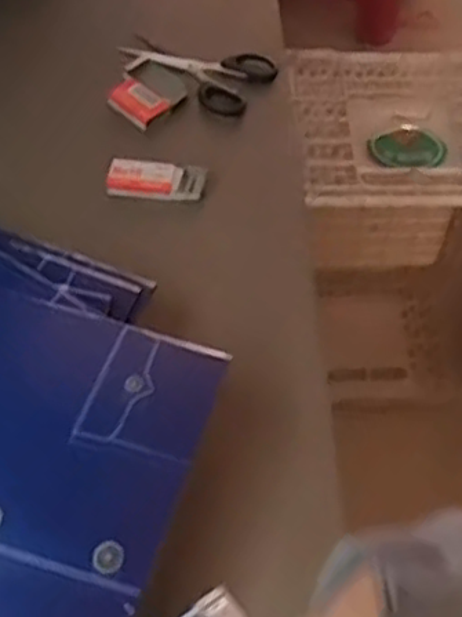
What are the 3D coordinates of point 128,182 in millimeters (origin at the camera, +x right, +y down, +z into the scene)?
(-82, -101, 693)

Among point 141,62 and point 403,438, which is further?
point 403,438

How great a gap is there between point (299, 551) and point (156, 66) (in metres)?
0.46

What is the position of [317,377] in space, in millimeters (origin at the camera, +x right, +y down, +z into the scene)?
(63, 50, 621)

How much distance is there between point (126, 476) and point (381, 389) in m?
0.97

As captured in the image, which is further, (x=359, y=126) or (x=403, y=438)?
(x=403, y=438)

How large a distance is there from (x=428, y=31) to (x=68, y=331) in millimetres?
1619

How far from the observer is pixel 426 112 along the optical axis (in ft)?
3.69

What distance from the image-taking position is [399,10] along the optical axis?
1871mm

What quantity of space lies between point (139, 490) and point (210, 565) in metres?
0.09

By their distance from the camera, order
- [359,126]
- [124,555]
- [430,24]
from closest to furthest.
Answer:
[124,555] → [359,126] → [430,24]

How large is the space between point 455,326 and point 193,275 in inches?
34.78

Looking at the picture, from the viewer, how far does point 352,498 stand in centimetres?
128.2

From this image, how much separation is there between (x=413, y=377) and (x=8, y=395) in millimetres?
1027

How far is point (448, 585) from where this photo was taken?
0.979 feet

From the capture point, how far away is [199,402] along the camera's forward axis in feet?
1.72

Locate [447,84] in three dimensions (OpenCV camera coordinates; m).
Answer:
(0.298, -0.307, 1.153)

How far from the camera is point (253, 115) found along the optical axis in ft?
2.53

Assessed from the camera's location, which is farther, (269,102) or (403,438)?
(403,438)

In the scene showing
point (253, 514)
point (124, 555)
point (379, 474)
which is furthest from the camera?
point (379, 474)

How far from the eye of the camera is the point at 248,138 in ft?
2.47

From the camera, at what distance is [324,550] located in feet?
1.86

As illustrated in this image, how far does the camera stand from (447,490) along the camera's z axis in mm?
1292
